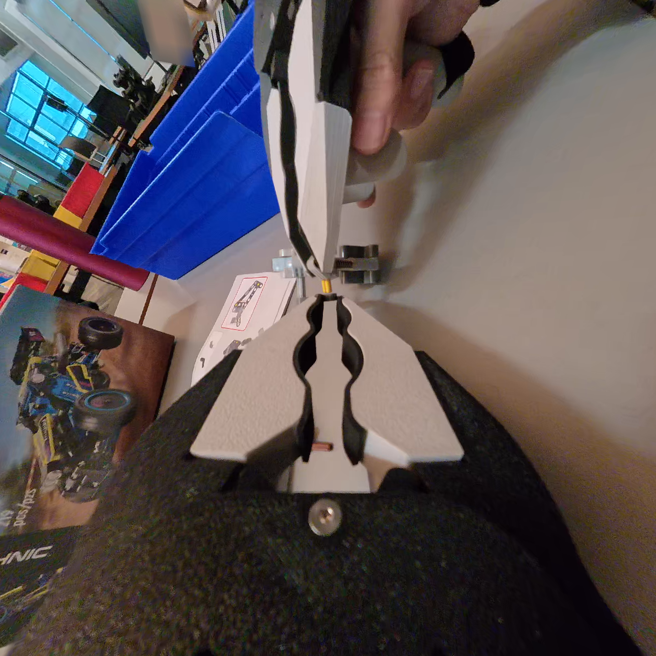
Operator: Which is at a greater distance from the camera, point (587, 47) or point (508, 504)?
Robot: Point (587, 47)
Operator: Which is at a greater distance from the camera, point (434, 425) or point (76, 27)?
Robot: Point (76, 27)
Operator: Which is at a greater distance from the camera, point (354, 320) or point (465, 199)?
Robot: Point (465, 199)
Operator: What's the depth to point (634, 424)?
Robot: 9.7 centimeters
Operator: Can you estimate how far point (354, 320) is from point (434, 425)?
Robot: 5.3 centimeters
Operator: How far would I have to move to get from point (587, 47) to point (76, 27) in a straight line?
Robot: 750.5 centimeters
